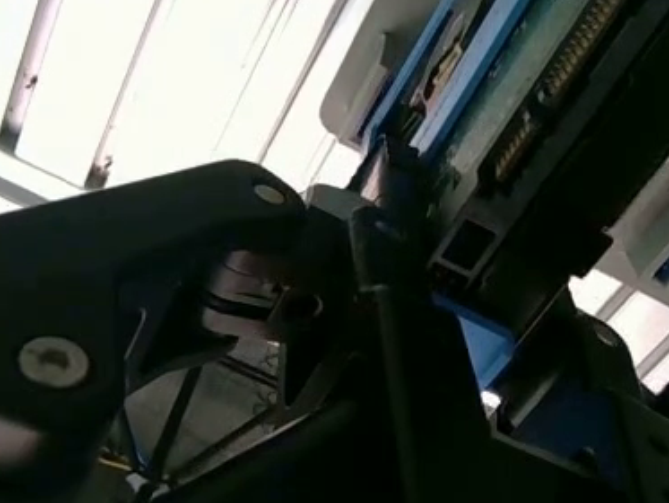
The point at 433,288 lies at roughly 11.4 centimeters from the camera.
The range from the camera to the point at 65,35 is 29.8 centimeters.
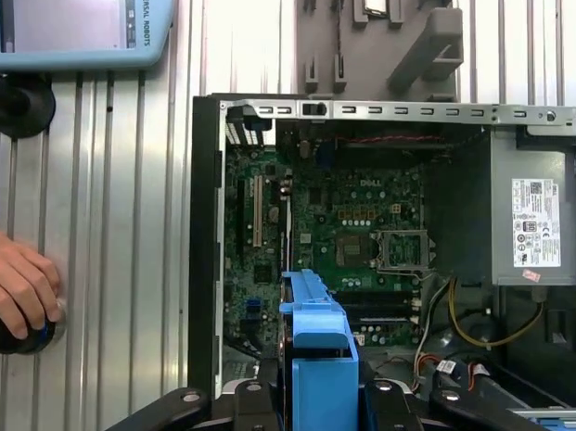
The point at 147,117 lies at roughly 47.7 centimeters from the camera.
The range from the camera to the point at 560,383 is 35.3 centimeters.
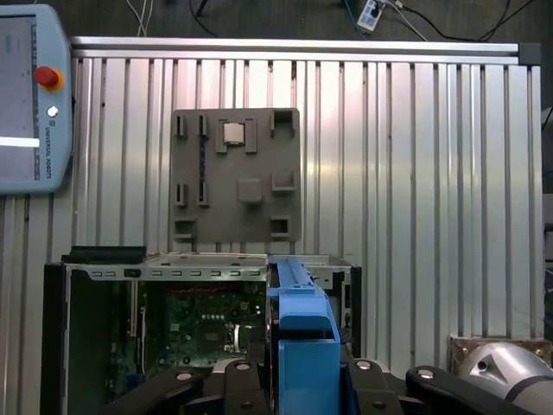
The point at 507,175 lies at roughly 56.8 centimeters from the camera.
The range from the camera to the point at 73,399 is 40.1 centimeters.
